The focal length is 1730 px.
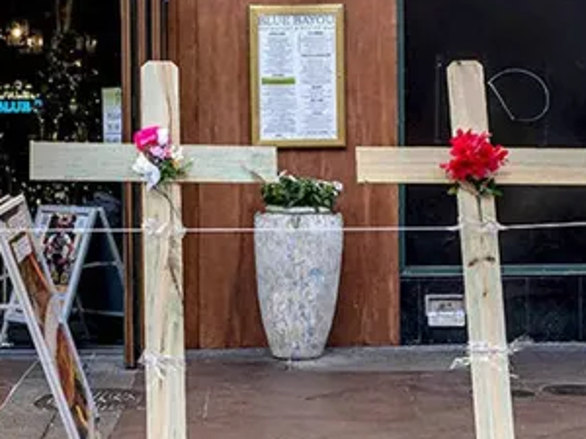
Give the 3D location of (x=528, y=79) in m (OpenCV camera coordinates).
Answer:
(1.66, -0.99, 12.16)

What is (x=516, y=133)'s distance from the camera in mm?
12155

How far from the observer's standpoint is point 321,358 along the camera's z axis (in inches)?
460

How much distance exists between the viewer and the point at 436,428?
9.22 metres

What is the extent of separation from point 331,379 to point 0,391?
6.73ft

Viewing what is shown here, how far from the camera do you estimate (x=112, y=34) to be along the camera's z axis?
44.6 feet

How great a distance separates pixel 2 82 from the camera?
48.3 feet

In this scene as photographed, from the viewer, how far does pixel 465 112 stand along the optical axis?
651 cm

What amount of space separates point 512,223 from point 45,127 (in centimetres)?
415

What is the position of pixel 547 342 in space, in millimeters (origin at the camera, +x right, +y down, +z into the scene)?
(1796, 866, 12219)

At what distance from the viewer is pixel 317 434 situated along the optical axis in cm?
910

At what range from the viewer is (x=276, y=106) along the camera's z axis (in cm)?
1208

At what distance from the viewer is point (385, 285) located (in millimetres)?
12150

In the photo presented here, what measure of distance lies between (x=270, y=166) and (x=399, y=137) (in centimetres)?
555

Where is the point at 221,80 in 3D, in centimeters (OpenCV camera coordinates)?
(-50, -97, 1209)

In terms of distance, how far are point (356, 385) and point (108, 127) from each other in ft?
10.9
